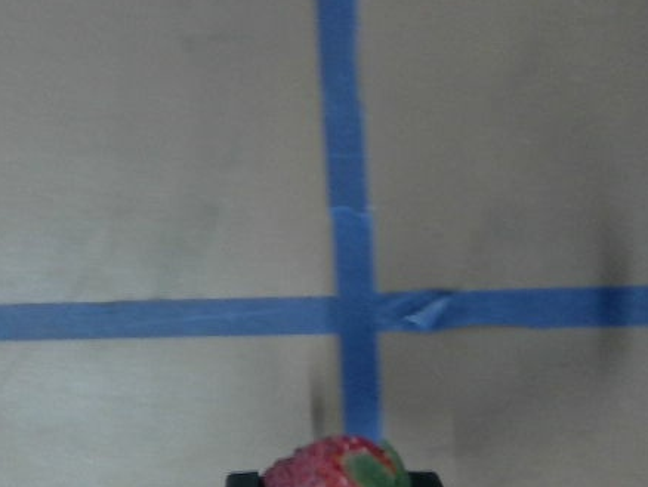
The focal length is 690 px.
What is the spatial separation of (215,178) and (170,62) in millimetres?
30

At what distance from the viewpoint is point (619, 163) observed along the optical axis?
0.168 metres

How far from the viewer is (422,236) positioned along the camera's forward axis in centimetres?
17.2

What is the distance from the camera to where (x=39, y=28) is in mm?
170

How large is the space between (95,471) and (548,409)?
0.121 metres

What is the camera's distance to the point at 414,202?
171mm

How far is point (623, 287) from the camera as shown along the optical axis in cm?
17.1

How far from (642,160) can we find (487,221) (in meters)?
0.038

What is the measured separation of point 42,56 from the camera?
0.171 meters

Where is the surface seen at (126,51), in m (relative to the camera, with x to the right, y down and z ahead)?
(-0.049, -0.048, 0.170)

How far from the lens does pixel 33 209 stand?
0.576 ft

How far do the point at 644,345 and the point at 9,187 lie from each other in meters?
0.165

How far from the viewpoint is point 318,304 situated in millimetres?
175

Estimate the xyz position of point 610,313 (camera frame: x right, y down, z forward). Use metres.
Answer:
(0.070, 0.017, 0.172)

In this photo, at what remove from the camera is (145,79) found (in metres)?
0.171

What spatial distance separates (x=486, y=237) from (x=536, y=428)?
0.166ft

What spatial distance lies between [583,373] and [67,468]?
0.455 feet

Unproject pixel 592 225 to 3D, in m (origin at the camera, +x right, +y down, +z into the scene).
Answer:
(0.065, -0.004, 0.170)
